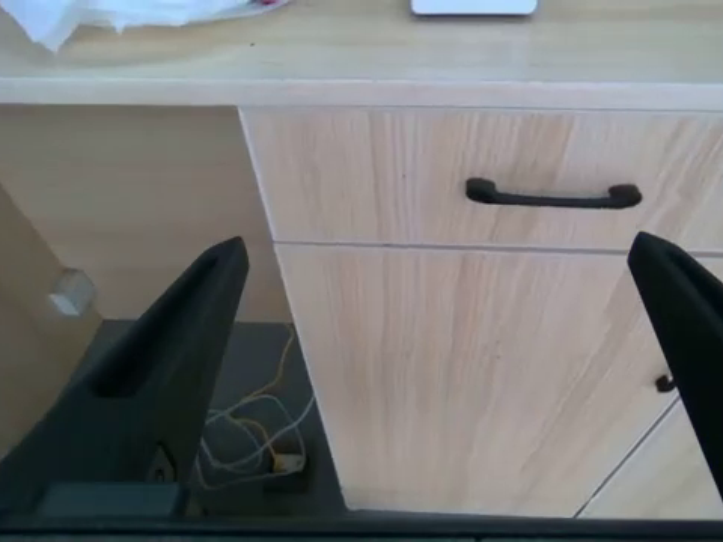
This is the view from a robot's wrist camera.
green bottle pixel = Can't see any green bottle.
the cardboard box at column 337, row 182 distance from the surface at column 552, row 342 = Not in frame.
viewer distance to the surface at column 663, row 73 = 311 mm.
drawer handle pixel = column 552, row 200
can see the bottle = No.
